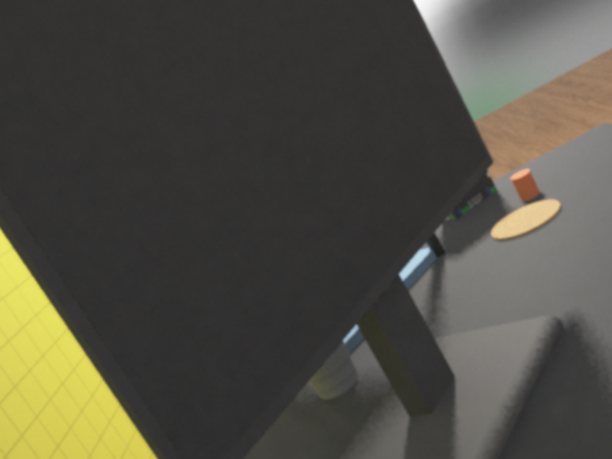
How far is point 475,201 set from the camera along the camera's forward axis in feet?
3.903

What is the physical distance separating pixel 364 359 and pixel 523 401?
0.952ft

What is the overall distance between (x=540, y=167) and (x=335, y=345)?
732 mm

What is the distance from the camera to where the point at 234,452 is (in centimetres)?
49.3

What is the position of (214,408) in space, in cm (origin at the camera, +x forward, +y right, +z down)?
(49.0, -5.7, 11.3)

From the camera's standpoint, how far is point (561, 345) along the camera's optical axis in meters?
0.671

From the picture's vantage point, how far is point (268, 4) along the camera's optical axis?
629 mm

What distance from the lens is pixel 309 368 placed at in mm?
558

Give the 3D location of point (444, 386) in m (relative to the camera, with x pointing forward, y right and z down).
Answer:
(0.688, 0.126, 0.143)

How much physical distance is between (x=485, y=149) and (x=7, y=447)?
0.723 m

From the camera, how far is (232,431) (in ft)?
1.623

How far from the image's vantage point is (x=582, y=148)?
1173mm

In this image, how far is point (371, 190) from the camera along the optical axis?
666 mm

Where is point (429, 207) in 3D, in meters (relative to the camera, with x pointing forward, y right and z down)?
(0.726, 0.119, -0.021)

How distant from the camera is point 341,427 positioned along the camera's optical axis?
0.755 metres
